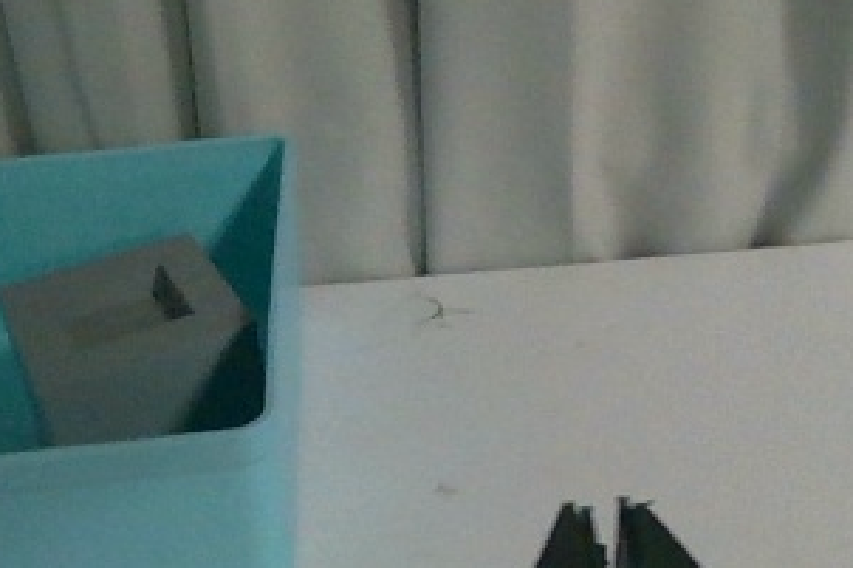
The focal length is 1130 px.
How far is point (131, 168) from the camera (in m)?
0.568
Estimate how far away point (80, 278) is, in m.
0.500
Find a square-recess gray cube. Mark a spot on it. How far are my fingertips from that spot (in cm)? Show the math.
Where the fingertips would meet: pixel (555, 529), depth ≈ 10.0 cm
Square-recess gray cube: pixel (136, 346), depth ≈ 45.2 cm
Ahead = object depth − fingertip depth = 45.2 − 10.0 = 35.2 cm
Right of the fingertips ≈ -14.0 cm
Down from the fingertips ≈ 0.6 cm
Total distance = √(ahead² + right² + down²) = √(35.2² + (-14.0)² + 0.6²) = 37.9 cm
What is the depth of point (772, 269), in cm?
63.4
